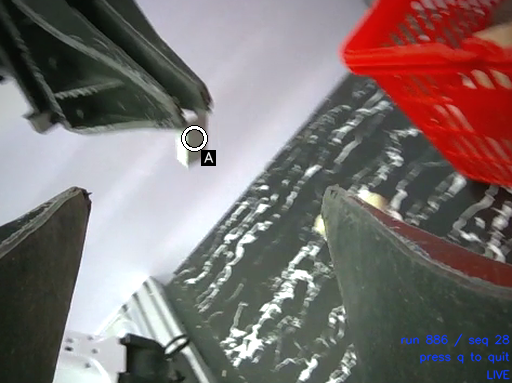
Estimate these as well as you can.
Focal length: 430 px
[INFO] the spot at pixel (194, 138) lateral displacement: Left: 0.6 centimeters
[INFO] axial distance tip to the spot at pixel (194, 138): 4.4 centimeters
